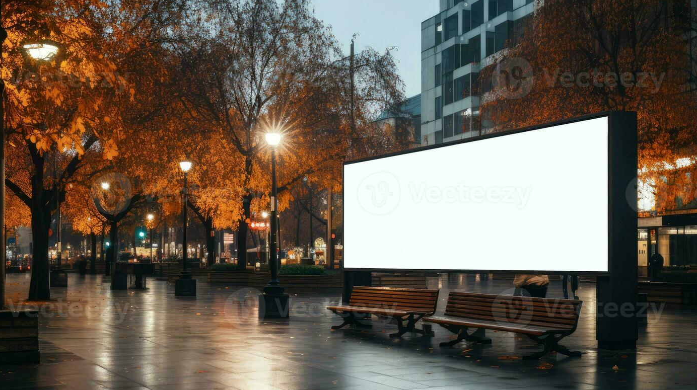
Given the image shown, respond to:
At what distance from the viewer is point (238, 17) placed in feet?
114

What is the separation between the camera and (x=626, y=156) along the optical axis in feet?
41.6

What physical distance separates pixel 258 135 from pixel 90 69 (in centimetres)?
2227

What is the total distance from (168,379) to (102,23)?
1207 cm

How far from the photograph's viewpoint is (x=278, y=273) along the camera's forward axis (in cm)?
3341

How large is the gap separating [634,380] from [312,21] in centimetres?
2840

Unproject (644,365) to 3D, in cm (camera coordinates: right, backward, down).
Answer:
(436, -1116, 251)

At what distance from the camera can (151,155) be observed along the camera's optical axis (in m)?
24.1

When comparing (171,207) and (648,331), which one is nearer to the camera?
(648,331)

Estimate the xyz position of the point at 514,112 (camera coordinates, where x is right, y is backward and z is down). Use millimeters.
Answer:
(6012, -27599, -2982)

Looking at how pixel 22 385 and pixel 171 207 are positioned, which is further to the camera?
pixel 171 207

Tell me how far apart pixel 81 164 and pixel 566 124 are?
16.7m

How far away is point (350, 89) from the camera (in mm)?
36006

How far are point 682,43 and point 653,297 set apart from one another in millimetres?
9013

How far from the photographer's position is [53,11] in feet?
41.9

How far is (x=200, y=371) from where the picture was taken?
1047cm

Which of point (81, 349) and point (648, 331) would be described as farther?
point (648, 331)

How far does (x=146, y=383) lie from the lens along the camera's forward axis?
31.0ft

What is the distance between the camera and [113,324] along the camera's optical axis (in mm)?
17206

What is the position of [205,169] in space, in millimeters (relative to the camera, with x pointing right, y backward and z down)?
(-6562, -35070, -1154)

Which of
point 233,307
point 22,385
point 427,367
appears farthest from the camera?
point 233,307

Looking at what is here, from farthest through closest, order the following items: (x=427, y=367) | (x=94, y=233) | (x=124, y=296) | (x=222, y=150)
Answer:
(x=94, y=233) > (x=222, y=150) > (x=124, y=296) > (x=427, y=367)

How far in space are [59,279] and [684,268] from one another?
32.9 metres
